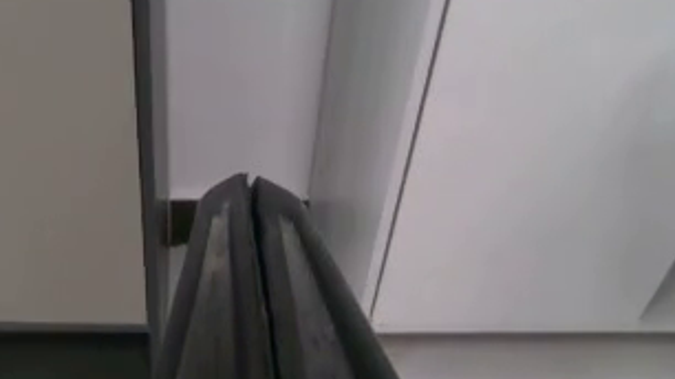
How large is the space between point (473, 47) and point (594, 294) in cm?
26.2

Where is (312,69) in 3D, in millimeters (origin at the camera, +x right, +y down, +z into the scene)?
(-29, -120, 742)

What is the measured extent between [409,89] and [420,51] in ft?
0.087

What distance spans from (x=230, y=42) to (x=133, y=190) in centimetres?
26.8

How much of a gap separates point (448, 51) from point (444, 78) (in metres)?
0.018

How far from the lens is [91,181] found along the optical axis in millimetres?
474

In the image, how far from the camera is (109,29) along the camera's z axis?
1.358 feet

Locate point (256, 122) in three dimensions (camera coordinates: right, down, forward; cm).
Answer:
(-8.7, -7.1, 76.6)

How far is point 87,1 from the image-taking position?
402 millimetres

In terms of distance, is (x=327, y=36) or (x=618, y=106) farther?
(x=327, y=36)

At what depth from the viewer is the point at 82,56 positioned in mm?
419

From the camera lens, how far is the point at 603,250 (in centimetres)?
59.5

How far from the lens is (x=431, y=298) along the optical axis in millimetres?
597

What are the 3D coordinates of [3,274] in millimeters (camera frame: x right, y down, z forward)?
(-252, 64, 508)

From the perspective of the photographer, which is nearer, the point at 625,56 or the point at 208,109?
the point at 625,56

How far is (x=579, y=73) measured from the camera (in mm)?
492

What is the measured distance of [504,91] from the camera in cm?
48.9

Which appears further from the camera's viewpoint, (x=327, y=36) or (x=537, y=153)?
(x=327, y=36)

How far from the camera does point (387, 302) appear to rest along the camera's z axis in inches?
23.29

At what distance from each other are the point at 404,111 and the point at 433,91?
21 millimetres
